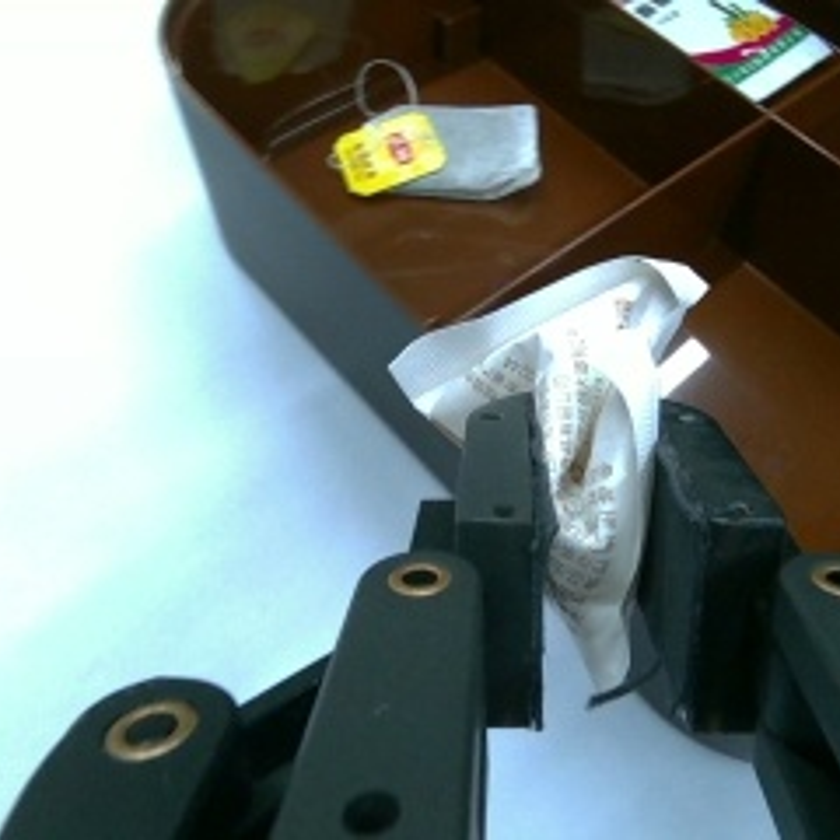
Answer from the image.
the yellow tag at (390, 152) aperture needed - 0.033m
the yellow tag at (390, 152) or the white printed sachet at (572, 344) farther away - the yellow tag
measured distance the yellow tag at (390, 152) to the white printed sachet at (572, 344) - 0.163m
